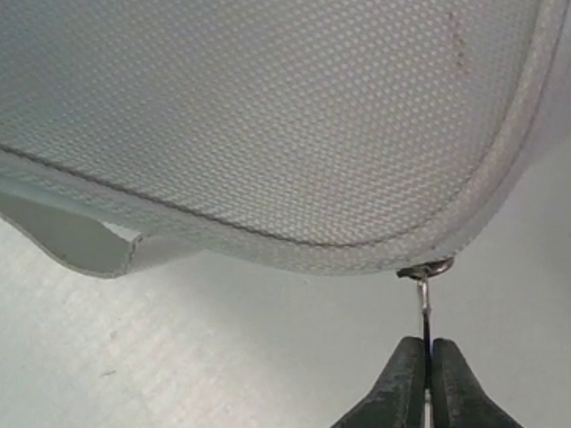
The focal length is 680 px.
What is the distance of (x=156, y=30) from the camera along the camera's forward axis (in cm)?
14.6

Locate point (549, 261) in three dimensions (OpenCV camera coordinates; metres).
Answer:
(0.084, 0.015, 0.204)

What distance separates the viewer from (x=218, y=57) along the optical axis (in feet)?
0.47

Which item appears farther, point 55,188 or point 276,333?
point 276,333

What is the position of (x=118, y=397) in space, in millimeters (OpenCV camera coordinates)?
(-56, 64, 246)

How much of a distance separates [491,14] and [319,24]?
3.3 centimetres

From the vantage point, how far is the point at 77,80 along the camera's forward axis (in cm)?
15.0

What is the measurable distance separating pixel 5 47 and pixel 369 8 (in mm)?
75

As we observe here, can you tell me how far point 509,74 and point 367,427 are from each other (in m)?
0.07

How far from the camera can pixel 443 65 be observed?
0.13 m

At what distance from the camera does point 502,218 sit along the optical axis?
0.684 ft

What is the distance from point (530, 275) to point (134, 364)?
13.8 centimetres

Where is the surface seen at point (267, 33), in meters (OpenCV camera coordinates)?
(-0.003, -0.035, 0.139)

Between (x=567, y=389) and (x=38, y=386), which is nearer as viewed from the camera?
(x=567, y=389)

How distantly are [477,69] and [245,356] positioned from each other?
0.456 ft

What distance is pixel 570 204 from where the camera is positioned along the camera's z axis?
0.664ft

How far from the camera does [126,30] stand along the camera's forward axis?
5.83 inches

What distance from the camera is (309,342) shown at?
8.92 inches

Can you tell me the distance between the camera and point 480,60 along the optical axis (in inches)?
5.02

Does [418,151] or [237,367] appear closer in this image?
[418,151]

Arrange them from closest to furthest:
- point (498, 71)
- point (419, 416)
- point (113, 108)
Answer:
point (419, 416) → point (498, 71) → point (113, 108)

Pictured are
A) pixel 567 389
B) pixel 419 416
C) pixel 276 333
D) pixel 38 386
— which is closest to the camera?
pixel 419 416

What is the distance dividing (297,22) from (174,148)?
0.114 ft
